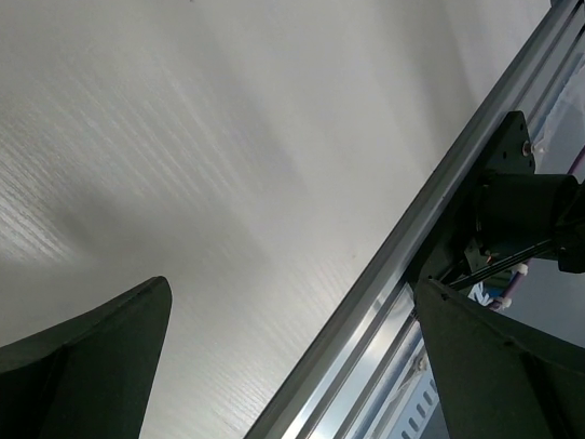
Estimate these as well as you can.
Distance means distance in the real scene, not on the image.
Checking: how far is point [433, 287] from point [38, 284]? A rough figure will do.
Answer:
5 in
Checking: how far is point [315, 413] from point [351, 180]? A rough figure will do.
Answer:
5 in
Checking: how far is point [139, 357] from point [240, 118]? A rough figure will do.
Answer:
5 in
Looking at this photo, what's the depth of point [433, 287]? A rough figure will do.
Answer:
5 in
camera to point [347, 342] distance pls
A rough figure will do.
Answer:
10 in
